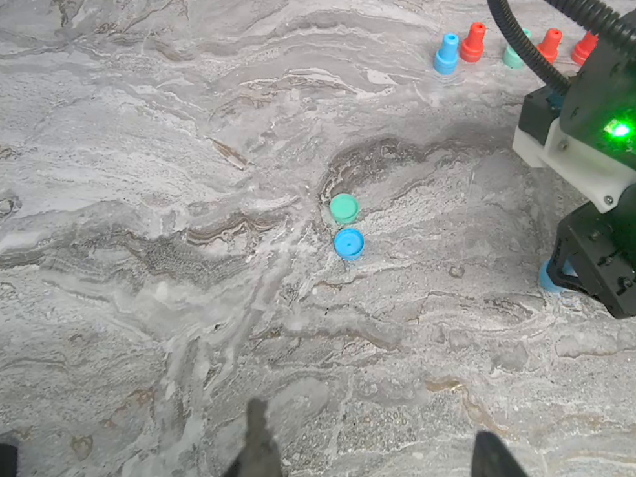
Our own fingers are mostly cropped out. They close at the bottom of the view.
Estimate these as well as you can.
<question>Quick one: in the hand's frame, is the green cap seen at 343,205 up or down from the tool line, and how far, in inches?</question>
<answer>Down 3.5in.</answer>
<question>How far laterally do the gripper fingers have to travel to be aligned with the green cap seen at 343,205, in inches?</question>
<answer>Left 1.2in.</answer>
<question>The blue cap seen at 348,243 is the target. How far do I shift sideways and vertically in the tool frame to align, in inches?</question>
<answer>Left 0.9in, down 4.2in.</answer>
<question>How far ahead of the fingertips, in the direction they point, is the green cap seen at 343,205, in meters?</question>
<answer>Approx. 0.300m.</answer>
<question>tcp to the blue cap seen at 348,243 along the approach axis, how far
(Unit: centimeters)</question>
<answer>Approx. 26.6cm.</answer>
